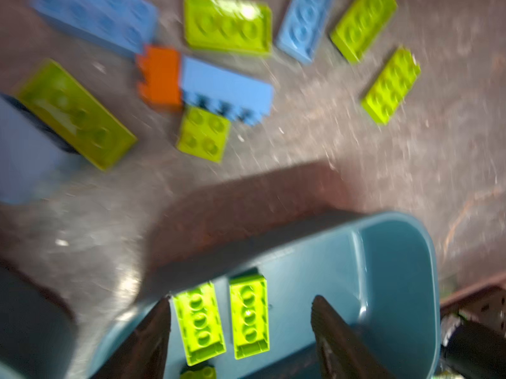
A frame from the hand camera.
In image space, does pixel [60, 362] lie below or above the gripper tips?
Below.
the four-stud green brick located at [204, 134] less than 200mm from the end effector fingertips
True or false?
True.
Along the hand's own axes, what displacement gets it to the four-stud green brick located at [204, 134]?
Left 25mm / up 49mm / forward 96mm.
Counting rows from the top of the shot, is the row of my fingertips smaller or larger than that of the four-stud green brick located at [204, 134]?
Larger.
